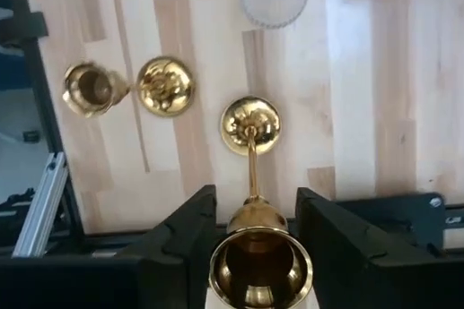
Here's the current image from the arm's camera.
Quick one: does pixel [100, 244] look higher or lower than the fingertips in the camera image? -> lower
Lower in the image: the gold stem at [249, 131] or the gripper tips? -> the gripper tips
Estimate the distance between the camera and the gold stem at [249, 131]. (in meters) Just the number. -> 0.31
